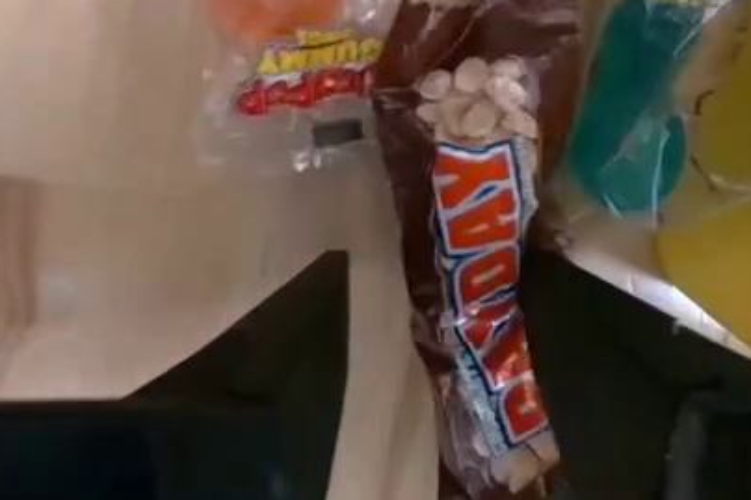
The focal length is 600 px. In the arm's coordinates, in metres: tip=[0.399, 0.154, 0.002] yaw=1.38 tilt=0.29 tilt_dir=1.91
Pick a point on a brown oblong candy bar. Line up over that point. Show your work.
Brown oblong candy bar: pixel (478, 264)
Going straight down, the gripper lands at: (445, 274)
Gap right in the picture ≈ 0.001 m
Gap up in the picture ≈ 0.007 m
Picture right, in the arm's axes = (cos(yaw), sin(yaw)) = (cos(1.38), sin(1.38)) = (0.190, 0.982)
Picture up, in the arm's axes = (-sin(yaw), cos(yaw)) = (-0.982, 0.190)
Move = gap right × picture right + gap up × picture up = 0.001 × (0.190, 0.982) + 0.007 × (-0.982, 0.190) = (-0.007, 0.002) m
New position = tip + move = (0.399, 0.154) + (-0.007, 0.002) = (0.392, 0.156) m
Length of the move = √((-0.007)² + 0.002²) = 0.007 m
Lined up before moving (within 0.02 m)? 0.007 < 0.02, so yes
